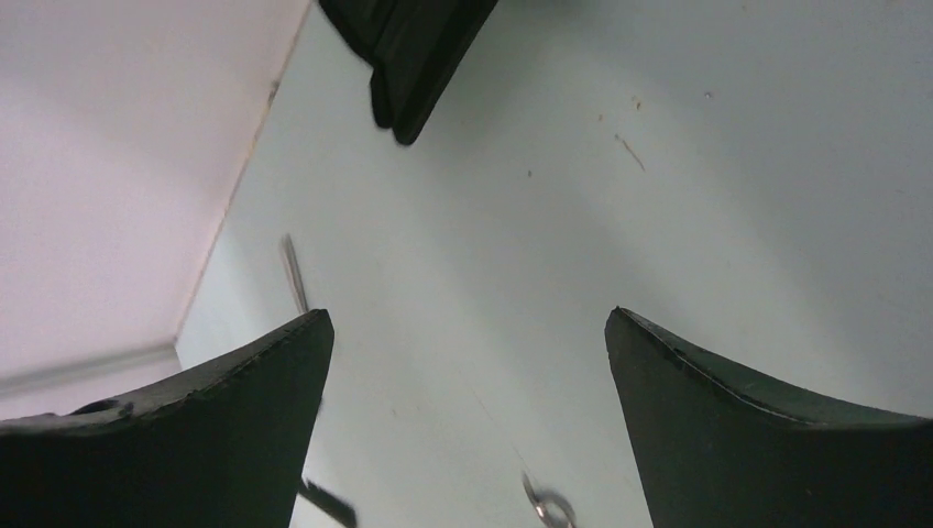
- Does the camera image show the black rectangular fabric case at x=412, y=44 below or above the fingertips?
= above
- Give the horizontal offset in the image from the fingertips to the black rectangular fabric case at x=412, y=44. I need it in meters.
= left 0.038
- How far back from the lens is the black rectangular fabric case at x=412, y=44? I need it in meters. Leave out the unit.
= 0.310
